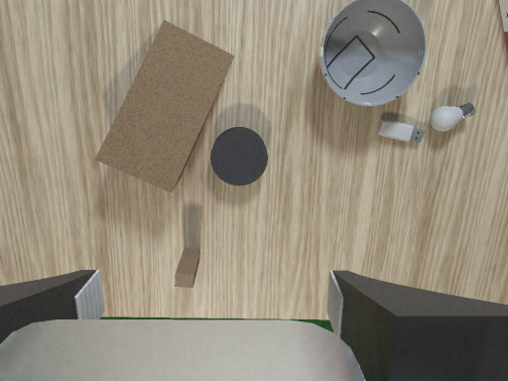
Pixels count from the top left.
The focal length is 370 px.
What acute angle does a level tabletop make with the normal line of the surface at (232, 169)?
About 90 degrees.
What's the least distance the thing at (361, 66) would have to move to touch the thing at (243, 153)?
About 7.2 cm.
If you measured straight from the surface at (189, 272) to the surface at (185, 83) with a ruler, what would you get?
About 16.2 cm.
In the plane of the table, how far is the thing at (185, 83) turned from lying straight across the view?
About 64 degrees.
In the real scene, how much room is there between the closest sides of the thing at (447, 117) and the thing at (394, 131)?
About 0.7 cm.
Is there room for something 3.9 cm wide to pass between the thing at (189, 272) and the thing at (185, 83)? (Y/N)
Y.
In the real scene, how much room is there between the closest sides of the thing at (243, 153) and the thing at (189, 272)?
About 7.8 cm.
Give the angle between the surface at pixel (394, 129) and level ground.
About 1 degree.
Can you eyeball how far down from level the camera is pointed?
About 73 degrees.
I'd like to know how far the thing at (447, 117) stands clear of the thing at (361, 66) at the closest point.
About 4.6 cm.
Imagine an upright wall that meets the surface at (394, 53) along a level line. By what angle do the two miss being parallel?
About 50 degrees.
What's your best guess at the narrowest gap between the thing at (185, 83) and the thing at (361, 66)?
About 7.3 cm.
